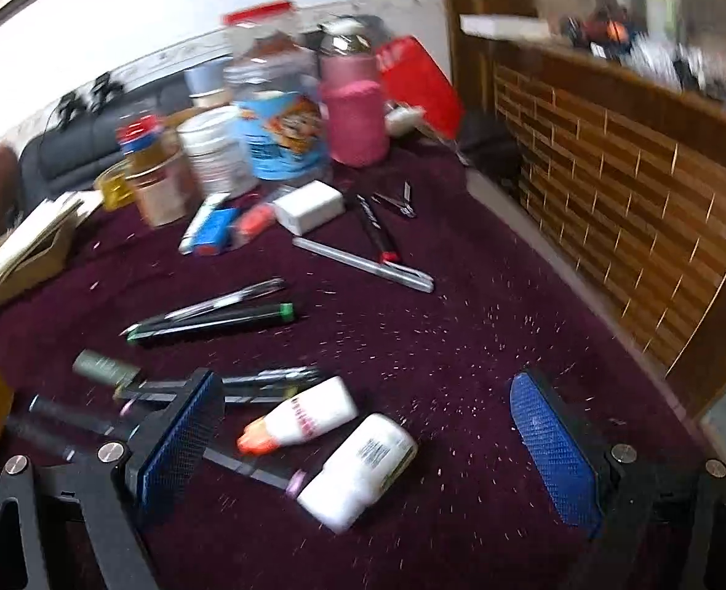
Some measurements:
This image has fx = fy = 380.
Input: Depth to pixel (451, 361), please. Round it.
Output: I'd say 10 in.
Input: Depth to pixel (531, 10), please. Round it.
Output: I'd say 39 in.
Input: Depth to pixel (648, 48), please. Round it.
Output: I'd say 19 in.
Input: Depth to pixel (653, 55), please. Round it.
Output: I'd say 18 in.
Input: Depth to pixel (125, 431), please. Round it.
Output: I'd say 8 in.
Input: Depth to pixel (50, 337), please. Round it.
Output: I'd say 12 in.
